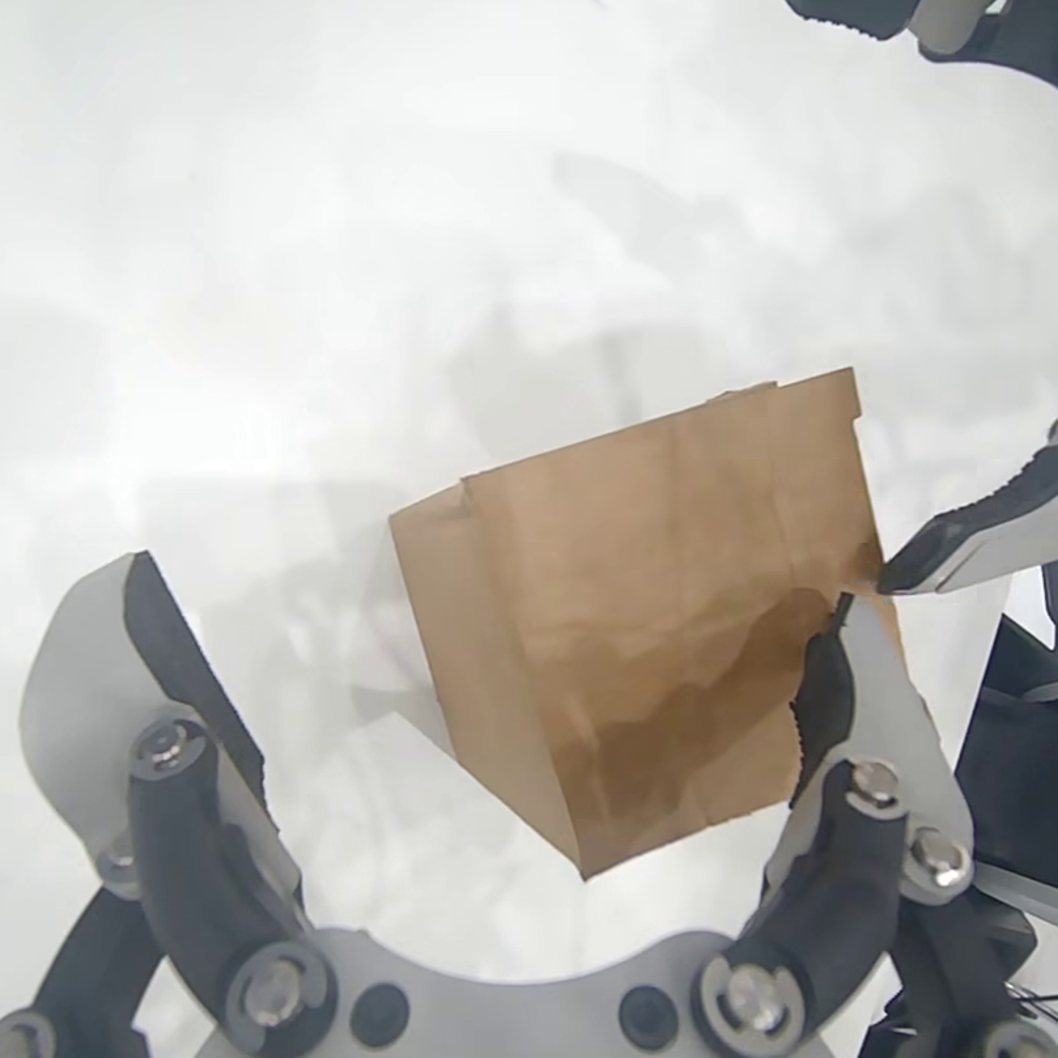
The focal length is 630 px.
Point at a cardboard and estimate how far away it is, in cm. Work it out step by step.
Location: (619, 604)
Edges: (612, 434), (734, 817)
Apparent span = √((734 − 612)² + (817 − 434)²) = 402 px
Real span ≈ 8.3 cm
Distance = focal length × real span ÷ apparent span = 630 × 8.3 ÷ 402 = 13.0 cm
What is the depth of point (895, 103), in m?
0.266
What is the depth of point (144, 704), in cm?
7.7
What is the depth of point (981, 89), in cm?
28.8
